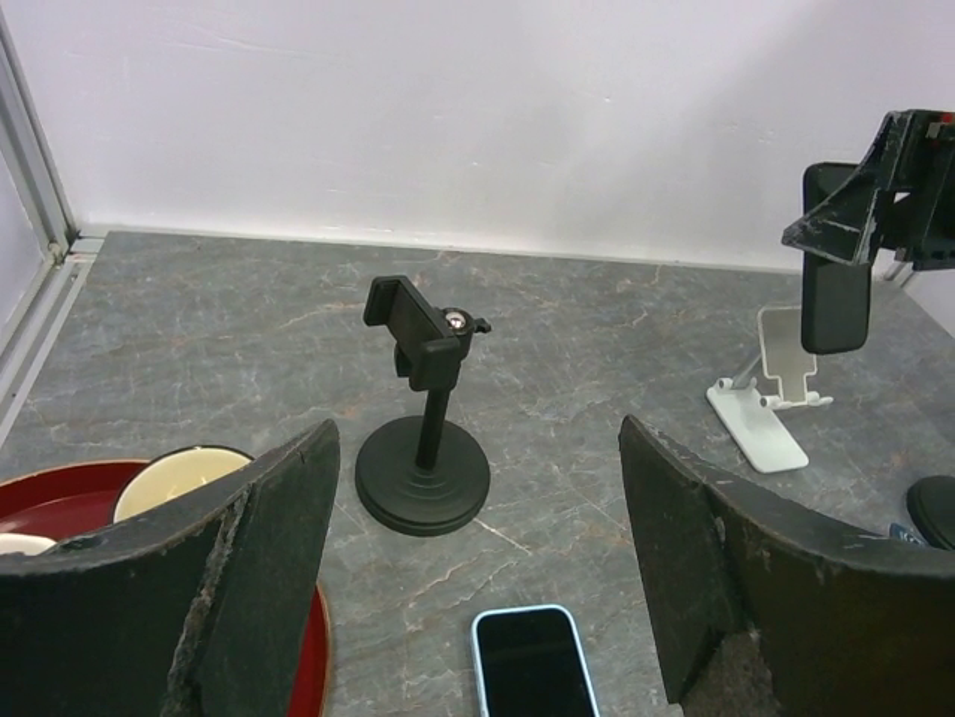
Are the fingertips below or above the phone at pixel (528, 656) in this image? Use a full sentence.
In the image, the fingertips are above the phone at pixel (528, 656).

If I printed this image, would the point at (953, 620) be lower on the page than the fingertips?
Yes.

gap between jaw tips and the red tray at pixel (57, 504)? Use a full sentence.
The red tray lies roughly 412 mm from the fingertips.

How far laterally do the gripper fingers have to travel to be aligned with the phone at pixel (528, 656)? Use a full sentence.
Taken left-right from the claw, the phone at pixel (528, 656) is located 31 mm to the right.

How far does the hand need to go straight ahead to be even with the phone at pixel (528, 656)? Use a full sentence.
In the gripper's forward direction, the gap from the tips to the phone at pixel (528, 656) measures 16 mm.

